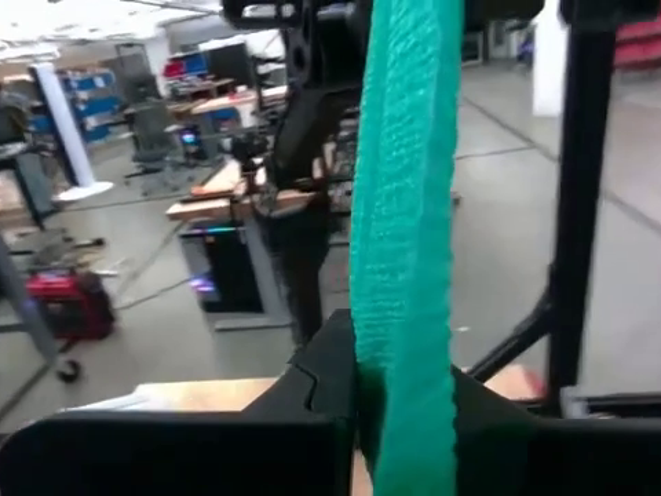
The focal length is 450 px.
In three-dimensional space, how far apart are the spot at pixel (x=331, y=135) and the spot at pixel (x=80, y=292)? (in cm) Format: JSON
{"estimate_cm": 225}

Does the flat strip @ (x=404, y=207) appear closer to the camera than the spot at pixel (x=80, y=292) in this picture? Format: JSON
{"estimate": true}

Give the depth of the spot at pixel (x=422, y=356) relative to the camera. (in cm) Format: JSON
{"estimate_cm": 7}

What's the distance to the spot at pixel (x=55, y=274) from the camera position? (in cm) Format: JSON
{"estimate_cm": 230}

